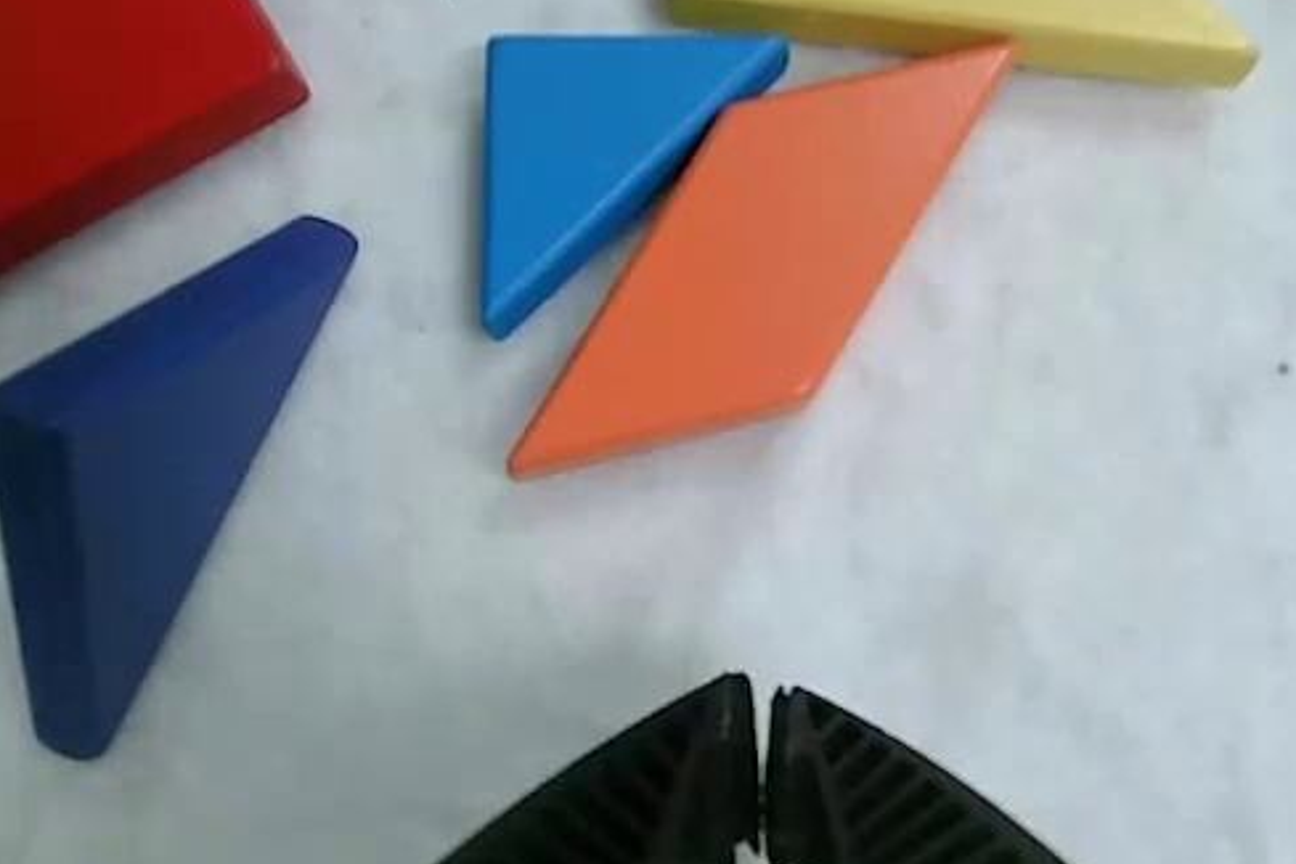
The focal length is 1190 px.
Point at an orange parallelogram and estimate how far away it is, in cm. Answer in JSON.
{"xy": [761, 261], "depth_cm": 13.2}
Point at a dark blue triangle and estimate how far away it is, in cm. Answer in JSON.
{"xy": [139, 473], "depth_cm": 11.7}
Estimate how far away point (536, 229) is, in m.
0.133
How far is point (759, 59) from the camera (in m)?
0.135
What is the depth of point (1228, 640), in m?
0.139
